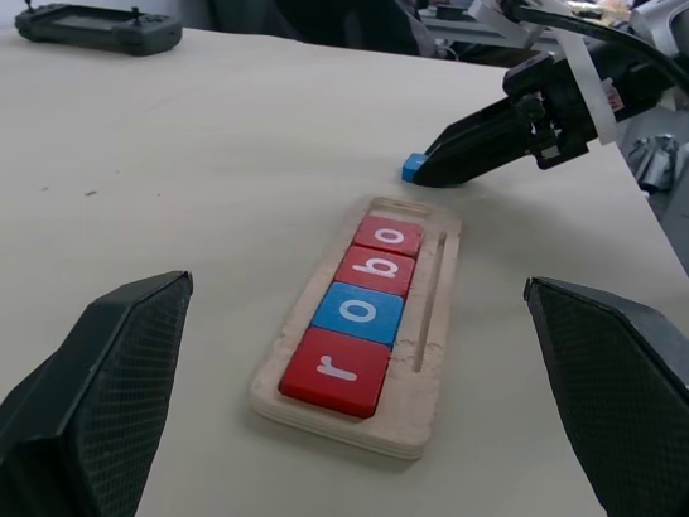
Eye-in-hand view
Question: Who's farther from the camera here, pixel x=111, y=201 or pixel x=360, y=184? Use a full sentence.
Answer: Of pixel x=111, y=201 and pixel x=360, y=184, the more distant from the viewpoint is pixel x=360, y=184.

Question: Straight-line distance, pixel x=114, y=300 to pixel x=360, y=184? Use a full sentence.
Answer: distance from pixel x=114, y=300 to pixel x=360, y=184 is roughly 0.278 m

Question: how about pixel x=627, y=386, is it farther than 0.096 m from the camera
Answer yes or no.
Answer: no

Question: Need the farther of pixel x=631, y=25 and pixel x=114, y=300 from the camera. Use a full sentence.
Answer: Between pixel x=631, y=25 and pixel x=114, y=300, the more distant from the lens is pixel x=631, y=25.

